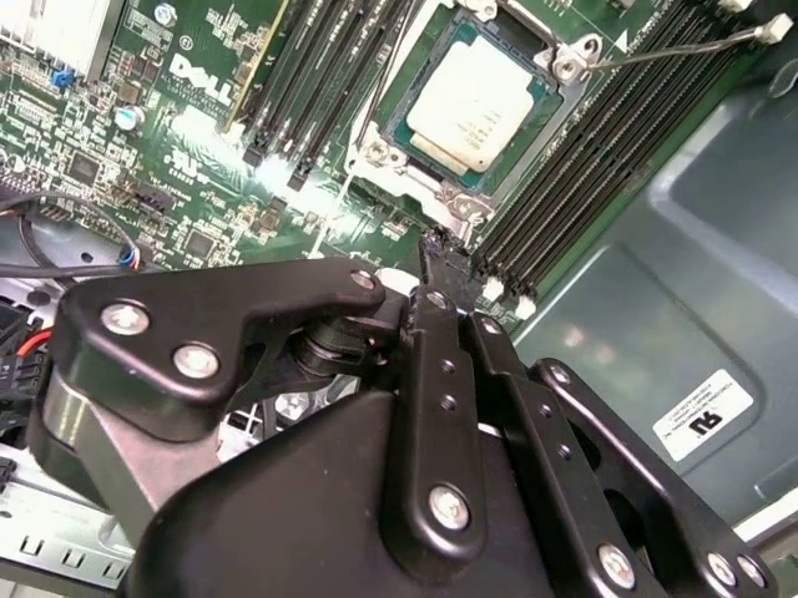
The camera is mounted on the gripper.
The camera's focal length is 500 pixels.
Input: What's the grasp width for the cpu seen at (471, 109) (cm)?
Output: 4.2 cm
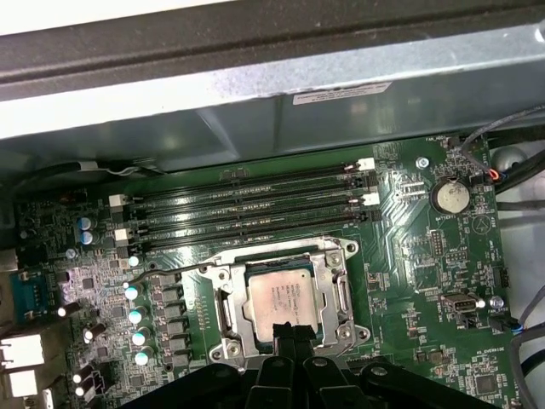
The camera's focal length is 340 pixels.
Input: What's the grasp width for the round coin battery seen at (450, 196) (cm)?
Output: 2.2 cm
